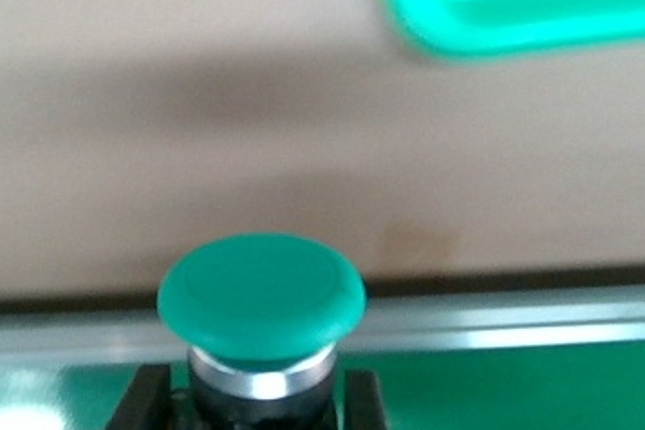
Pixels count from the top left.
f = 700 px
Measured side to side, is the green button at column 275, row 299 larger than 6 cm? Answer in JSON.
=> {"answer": false}
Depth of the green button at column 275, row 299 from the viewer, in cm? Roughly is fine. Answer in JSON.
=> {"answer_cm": 13}
